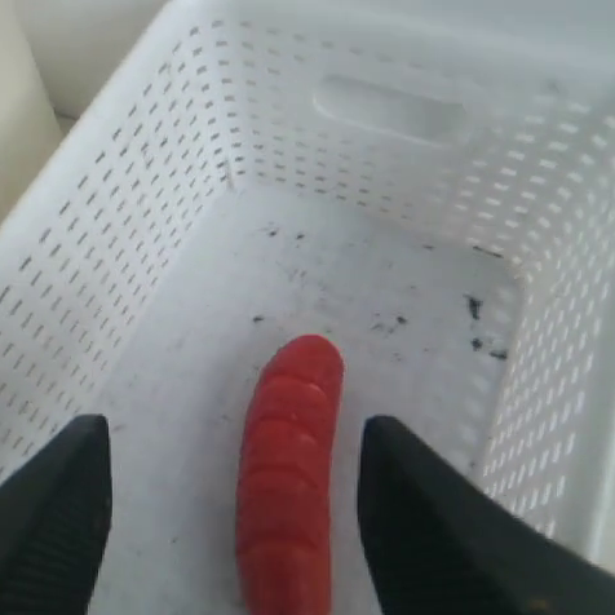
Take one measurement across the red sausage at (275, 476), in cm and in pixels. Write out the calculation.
Real span ~ 2.7 cm
Opposite edges: (239, 474), (330, 479)
Span in the image = sqrt((330 - 239)**2 + (479 - 474)**2) = 91 px
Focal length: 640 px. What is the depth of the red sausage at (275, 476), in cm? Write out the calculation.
Distance = focal length * real span / span in the image = 640 * 2.7 / 91 = 19.0 cm
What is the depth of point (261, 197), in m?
0.264
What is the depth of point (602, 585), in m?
0.067
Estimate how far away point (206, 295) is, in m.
0.244
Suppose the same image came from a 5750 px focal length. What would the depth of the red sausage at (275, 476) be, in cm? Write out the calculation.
Distance = focal length * real span / span in the image = 5750 * 2.7 / 91 = 170.6 cm
